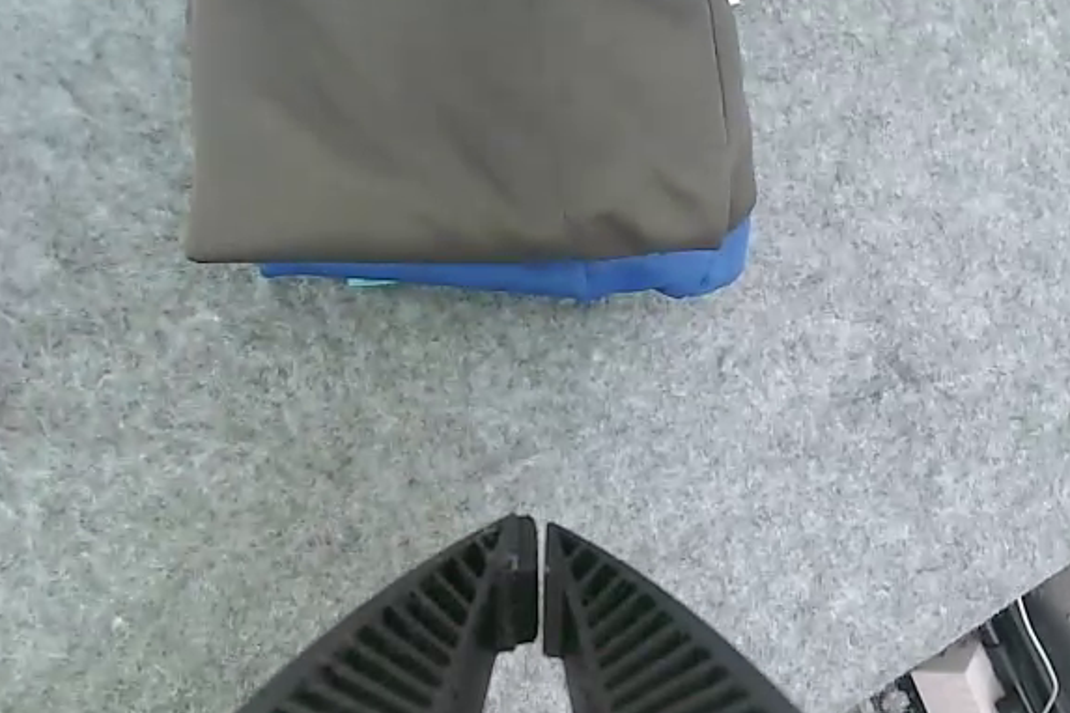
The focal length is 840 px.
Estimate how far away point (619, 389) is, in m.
0.290
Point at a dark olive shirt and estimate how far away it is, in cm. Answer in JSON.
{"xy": [460, 105], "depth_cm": 22.5}
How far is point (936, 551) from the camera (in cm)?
32.6
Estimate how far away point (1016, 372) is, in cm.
34.7
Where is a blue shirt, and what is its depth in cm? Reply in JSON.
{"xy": [546, 279], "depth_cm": 25.2}
